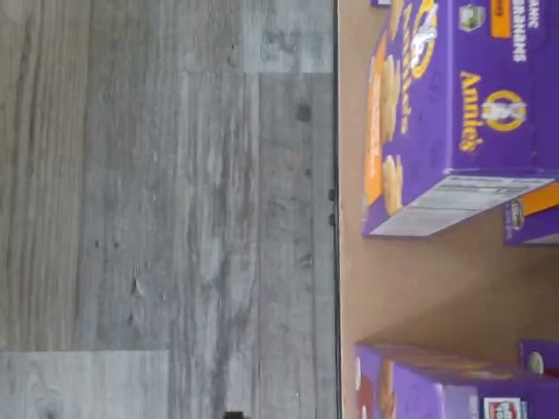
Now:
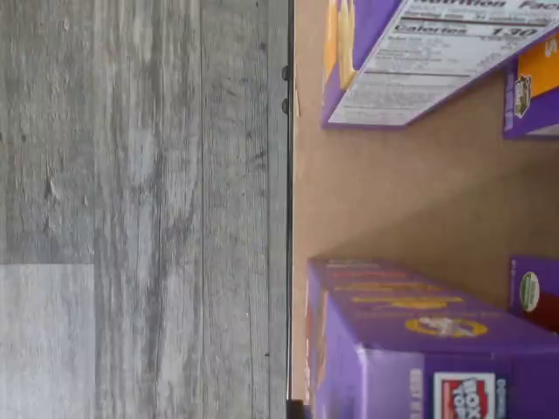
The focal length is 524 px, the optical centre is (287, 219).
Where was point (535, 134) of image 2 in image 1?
[530, 243]
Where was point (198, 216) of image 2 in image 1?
[256, 308]
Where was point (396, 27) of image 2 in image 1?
[436, 189]
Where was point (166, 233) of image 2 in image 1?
[229, 323]
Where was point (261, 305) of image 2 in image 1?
[309, 386]
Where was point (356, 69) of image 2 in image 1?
[403, 205]
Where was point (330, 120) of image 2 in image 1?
[372, 232]
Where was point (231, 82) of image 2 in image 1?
[283, 200]
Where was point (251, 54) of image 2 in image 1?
[299, 179]
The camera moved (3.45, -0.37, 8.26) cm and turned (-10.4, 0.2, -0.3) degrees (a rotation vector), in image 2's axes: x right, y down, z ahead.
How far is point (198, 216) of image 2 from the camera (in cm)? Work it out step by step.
Match in image 1: (256, 308)
Lens distortion: small
Corrected for the turn = (256, 308) rotated by (10.4, -0.2, 0.3) degrees = (254, 212)
Disparity in x = 254 - 198 = 56 px
Pixels from centre = 254 - 287 = -33 px
Depth = (focal length · move right - pixels from centre · move ahead) / disparity = (524 · 3.45 - (-33) · 8.26) / 56 = (1807.8 - (-272.58)) / 56 = 2080.38 / 56 = 37.1 cm
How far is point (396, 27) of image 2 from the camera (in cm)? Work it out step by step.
Match in image 1: (436, 189)
Lens distortion: small
Corrected for the turn = (436, 189) rotated by (10.4, -0.2, 0.3) degrees = (438, 92)
Disparity in y = 92 - 27 = 65 px
Pixels from centre = 92 - 219 = -127 px
Depth = (focal length · move down - pixels from centre · move ahead) / disparity = (524 · (-0.37) - (-127) · 8.26) / 65 = (-193.88 - (-1049.02)) / 65 = 855.14 / 65 = 13.2 cm
